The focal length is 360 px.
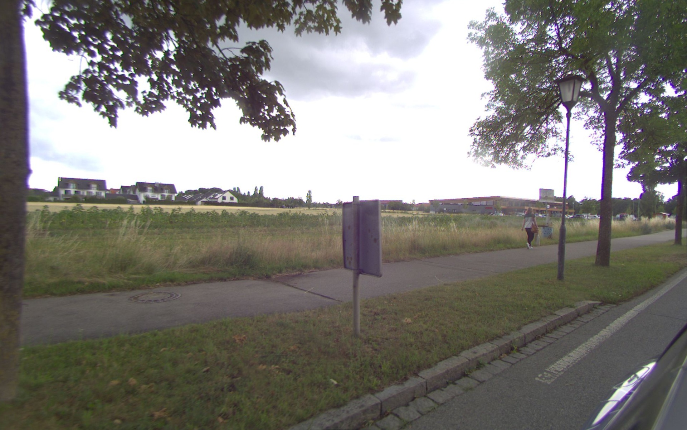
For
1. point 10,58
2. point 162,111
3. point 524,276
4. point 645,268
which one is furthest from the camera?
point 645,268

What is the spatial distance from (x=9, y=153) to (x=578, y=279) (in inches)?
345

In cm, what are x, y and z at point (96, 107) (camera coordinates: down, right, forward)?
(-110, -268, 392)

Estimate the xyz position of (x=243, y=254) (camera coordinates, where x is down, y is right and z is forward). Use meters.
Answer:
(0.97, -2.23, 8.27)

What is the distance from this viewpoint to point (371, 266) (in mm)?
9235

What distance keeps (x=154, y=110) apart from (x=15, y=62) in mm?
2062

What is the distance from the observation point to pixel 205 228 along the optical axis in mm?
19918

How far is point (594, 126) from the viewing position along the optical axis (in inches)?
437

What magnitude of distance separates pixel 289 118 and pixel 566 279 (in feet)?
22.0

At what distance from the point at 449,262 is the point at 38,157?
9.54 meters

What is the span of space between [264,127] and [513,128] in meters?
9.14

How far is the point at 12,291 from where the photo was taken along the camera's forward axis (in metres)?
5.44

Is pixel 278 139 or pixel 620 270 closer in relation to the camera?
pixel 278 139

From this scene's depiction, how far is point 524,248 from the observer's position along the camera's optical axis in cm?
1426

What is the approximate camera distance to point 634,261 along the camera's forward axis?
10.1 metres

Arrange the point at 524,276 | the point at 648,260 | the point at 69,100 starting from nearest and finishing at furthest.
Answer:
the point at 69,100, the point at 524,276, the point at 648,260

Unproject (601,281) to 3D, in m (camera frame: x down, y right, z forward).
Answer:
(1.35, 5.22, 7.06)

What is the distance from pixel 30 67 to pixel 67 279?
484cm

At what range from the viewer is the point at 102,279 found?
6.21 metres

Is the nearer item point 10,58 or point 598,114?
point 10,58

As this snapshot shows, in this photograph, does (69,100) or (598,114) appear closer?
(69,100)

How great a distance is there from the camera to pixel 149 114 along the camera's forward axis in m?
4.46

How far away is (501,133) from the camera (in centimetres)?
1167
